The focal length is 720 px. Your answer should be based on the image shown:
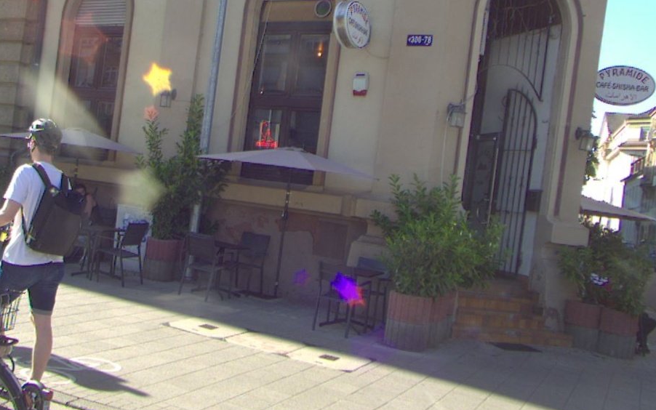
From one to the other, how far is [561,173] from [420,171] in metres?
2.24

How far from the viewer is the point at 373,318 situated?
10.0 meters

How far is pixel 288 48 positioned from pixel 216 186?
2799 mm

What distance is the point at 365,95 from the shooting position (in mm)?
10597

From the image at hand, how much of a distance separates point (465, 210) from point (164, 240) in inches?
175

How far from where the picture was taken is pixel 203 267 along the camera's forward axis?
9881mm

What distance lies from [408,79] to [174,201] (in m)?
3.85

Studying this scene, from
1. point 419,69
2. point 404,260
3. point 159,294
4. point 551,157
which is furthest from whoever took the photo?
point 551,157

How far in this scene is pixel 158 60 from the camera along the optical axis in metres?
12.1

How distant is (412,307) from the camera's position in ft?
27.5

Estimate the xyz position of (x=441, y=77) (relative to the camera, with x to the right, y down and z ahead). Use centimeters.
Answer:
(150, -167, 1006)

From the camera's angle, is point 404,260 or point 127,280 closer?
point 404,260

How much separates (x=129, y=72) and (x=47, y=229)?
848 cm

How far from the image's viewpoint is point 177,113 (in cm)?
1177

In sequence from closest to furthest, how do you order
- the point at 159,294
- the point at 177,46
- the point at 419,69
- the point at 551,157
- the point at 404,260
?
the point at 404,260 < the point at 159,294 < the point at 419,69 < the point at 551,157 < the point at 177,46

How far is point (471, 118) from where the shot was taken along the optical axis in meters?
10.3

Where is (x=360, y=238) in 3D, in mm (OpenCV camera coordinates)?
(434, 465, 10367)

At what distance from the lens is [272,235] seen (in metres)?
11.1

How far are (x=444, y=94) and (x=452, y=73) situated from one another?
296 mm

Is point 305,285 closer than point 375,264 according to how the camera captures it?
No

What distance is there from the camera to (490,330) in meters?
10.0

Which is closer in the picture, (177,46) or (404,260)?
(404,260)

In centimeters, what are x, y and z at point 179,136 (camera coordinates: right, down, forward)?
(-249, -111, 1177)
